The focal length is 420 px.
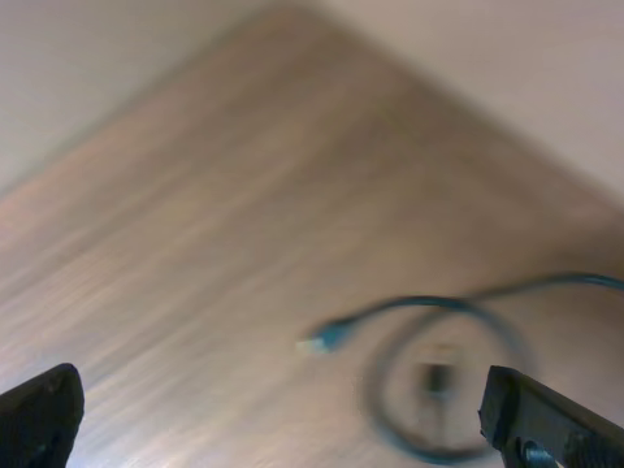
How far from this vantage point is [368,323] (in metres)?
0.294

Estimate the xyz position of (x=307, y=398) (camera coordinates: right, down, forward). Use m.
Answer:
(-0.003, 0.109, 0.279)

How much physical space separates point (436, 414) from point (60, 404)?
0.766 ft

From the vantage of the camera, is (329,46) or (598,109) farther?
(329,46)

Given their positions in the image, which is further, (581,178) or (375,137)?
(375,137)

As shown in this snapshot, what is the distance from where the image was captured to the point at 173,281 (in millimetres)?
333

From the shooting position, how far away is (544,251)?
29.7 centimetres

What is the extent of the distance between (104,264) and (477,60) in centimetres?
33.9

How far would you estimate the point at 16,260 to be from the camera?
1.211 feet

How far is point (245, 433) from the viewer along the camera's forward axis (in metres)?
0.274

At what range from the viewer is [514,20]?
26.5 centimetres

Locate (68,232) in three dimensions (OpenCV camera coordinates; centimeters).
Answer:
(-22.4, -0.2, 37.4)

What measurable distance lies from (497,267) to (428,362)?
0.083 metres

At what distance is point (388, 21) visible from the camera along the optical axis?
37.6cm

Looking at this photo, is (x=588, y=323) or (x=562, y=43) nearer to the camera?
(x=562, y=43)

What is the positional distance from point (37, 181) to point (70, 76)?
11.1cm

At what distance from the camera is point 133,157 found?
1.314ft
